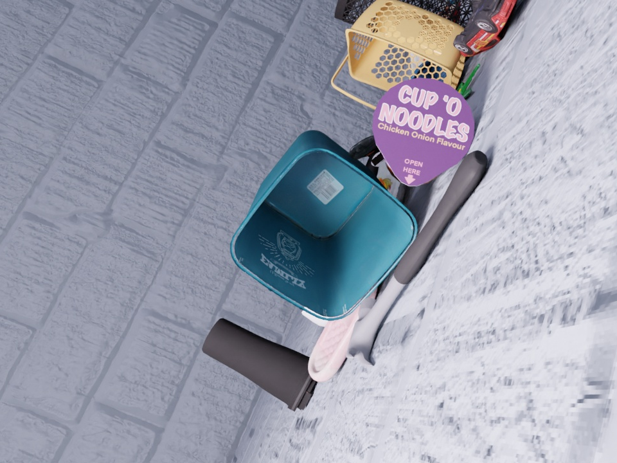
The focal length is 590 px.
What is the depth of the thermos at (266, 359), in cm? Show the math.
Edges: (212, 326), (313, 393)
True size across the view ≈ 22.7 cm
Size in pixels = √((313 - 212)² + (393 - 326)²) = 121 px
Depth = focal length × true size / size in pixels = 590 × 22.7 / 121 = 110.7 cm
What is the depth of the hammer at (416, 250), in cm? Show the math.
Edges: (479, 150), (356, 355)
True size across the view ≈ 26.7 cm
Size in pixels = √((479 - 356)² + (355 - 150)²) = 239 px
Depth = focal length × true size / size in pixels = 590 × 26.7 / 239 = 65.9 cm
